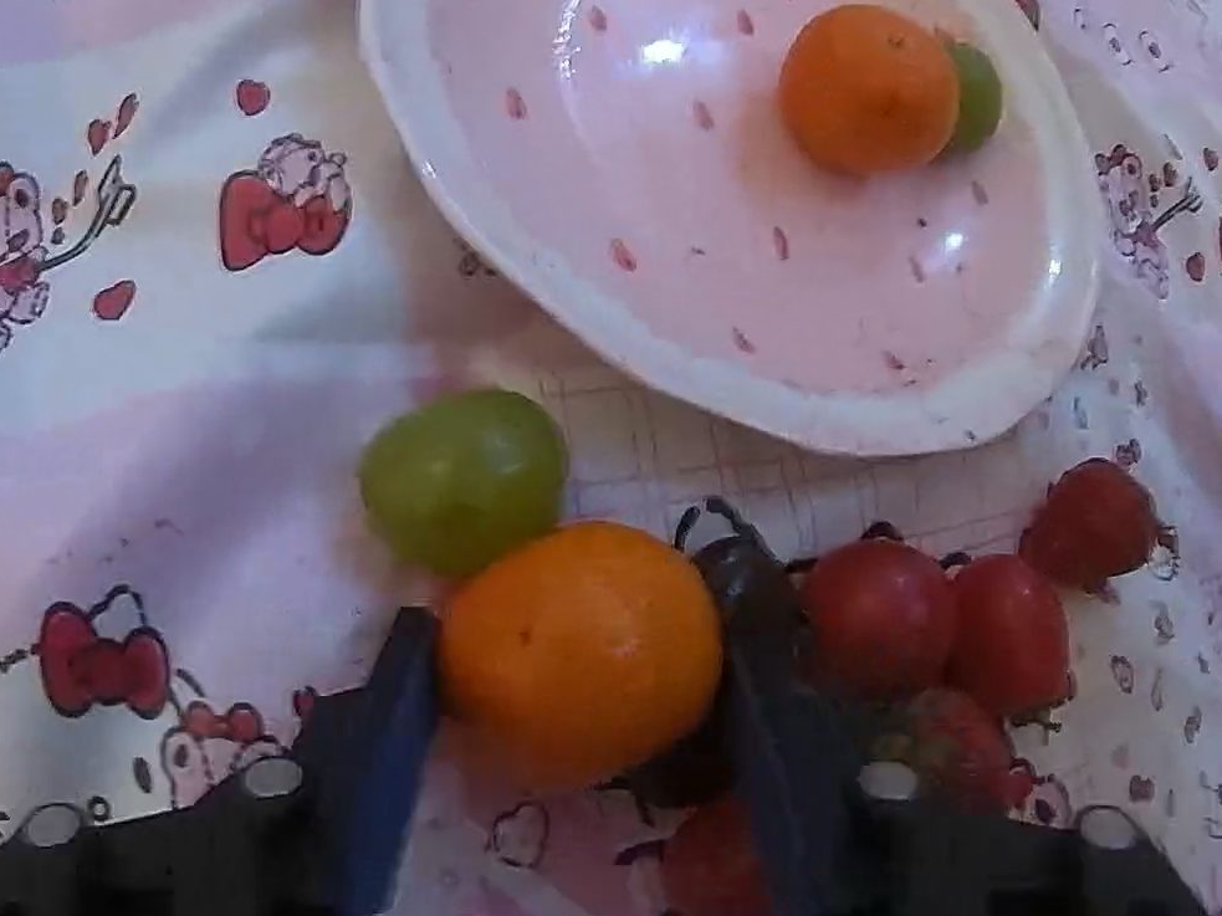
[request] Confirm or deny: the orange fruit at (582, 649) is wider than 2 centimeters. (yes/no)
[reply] Yes.
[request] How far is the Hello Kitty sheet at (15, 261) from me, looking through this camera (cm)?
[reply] 12.0 centimeters.
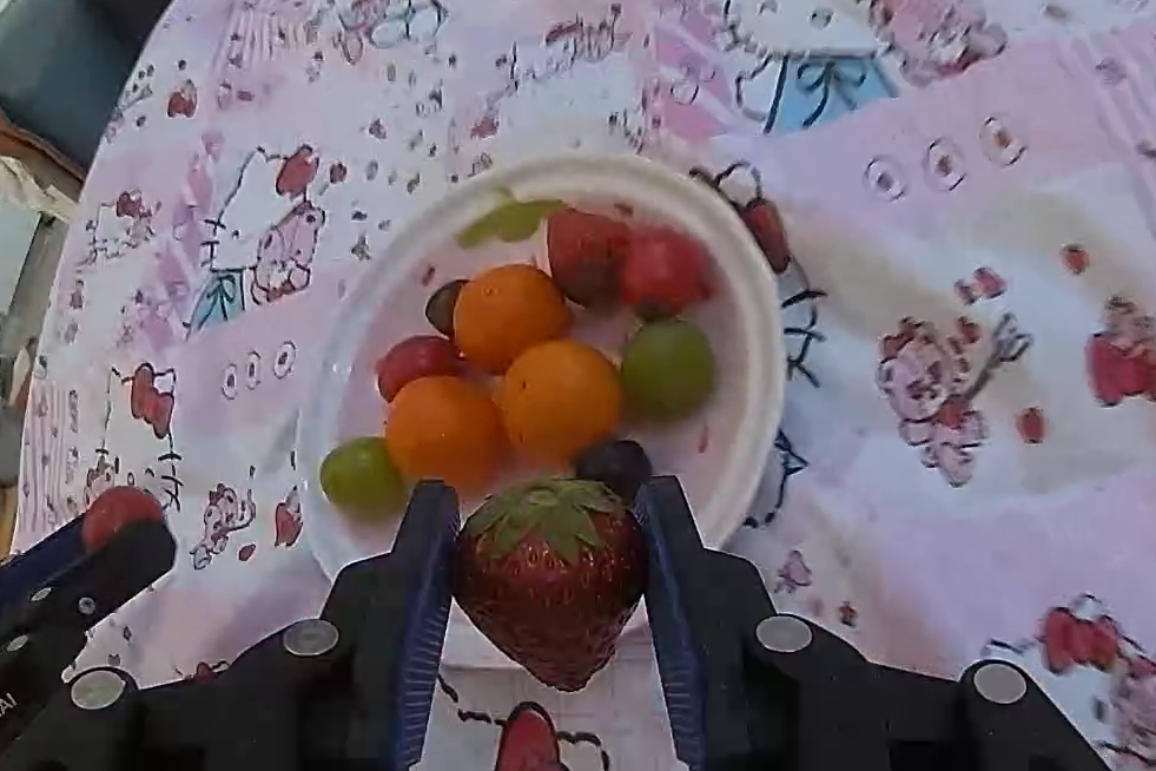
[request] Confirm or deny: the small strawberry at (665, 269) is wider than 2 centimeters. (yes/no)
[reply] Yes.
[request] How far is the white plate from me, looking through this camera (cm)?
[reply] 22.5 centimeters.
